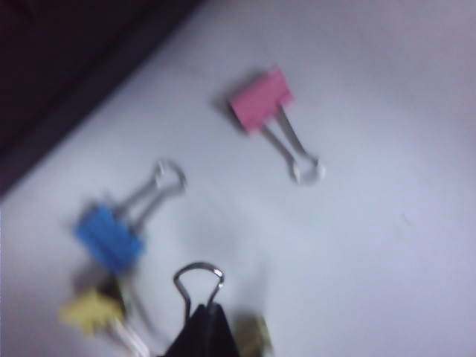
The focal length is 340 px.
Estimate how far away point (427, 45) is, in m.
0.153
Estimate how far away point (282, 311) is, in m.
0.146
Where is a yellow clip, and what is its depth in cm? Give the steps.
Pixel: (93, 312)
Edge pixels: (69, 323), (115, 300)
Apparent size = sqrt((115 - 69)^2 + (323 - 300)^2) = 51 px
Actual size ≈ 1.9 cm
Depth = focal length * actual size / apparent size = 340 * 1.9 / 51 = 12.7 cm
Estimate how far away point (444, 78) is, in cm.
15.4
